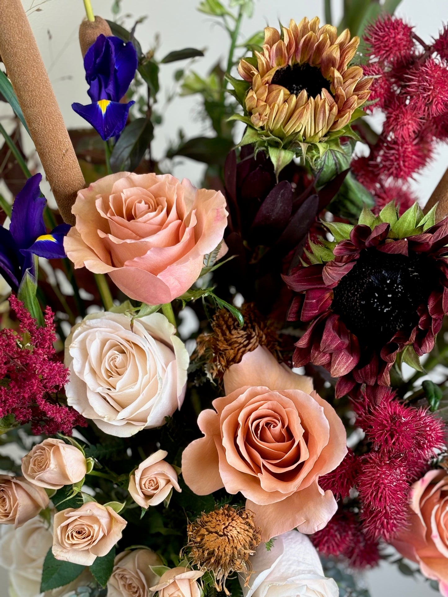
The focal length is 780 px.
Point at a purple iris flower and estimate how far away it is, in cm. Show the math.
Position in the image: (107, 84)
Opposite edges: (103, 138), (112, 35)
Size in the image = sqrt((112 - 103)**2 + (138 - 35)**2) = 103 px
Actual size ~ 5.7 cm
Depth = focal length * actual size / size in the image = 780 * 5.7 / 103 = 43.2 cm
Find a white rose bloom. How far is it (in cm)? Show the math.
Position in the image: (126, 371)
Opposite edges: (68, 336), (181, 405)
Size in the image = sqrt((181 - 68)**2 + (405 - 336)**2) = 132 px
Actual size ~ 7.2 cm
Depth = focal length * actual size / size in the image = 780 * 7.2 / 132 = 42.5 cm
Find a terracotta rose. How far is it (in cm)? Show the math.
Position in the image: (268, 446)
Opposite edges: (243, 357), (300, 531)
Size in the image = sqrt((300 - 243)**2 + (531 - 357)**2) = 183 px
Actual size ~ 9.8 cm
Depth = focal length * actual size / size in the image = 780 * 9.8 / 183 = 41.8 cm
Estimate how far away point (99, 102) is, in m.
0.427
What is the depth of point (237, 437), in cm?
41.6
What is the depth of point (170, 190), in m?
0.406
